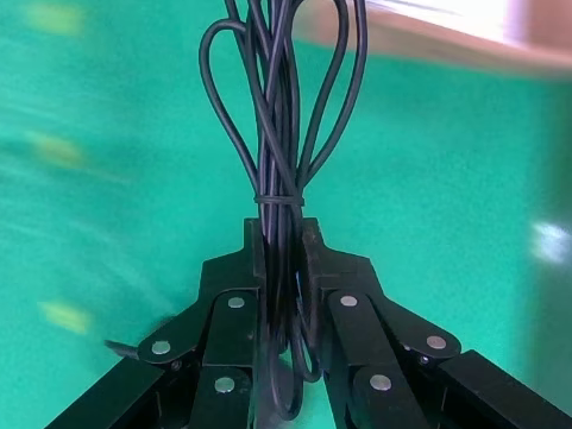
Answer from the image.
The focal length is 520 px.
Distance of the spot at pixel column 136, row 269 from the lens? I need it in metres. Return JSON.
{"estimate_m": 0.261}
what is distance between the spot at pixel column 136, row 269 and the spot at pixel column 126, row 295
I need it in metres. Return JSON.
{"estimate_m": 0.014}
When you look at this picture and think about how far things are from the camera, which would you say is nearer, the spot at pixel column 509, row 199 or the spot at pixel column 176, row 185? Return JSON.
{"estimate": "spot at pixel column 176, row 185"}
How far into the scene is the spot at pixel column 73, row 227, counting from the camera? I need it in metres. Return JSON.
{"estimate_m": 0.243}
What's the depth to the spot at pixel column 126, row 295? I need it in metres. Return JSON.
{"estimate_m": 0.259}
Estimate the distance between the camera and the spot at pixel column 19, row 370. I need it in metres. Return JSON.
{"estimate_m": 0.236}
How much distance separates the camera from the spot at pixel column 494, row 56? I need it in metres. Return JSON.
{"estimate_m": 0.328}
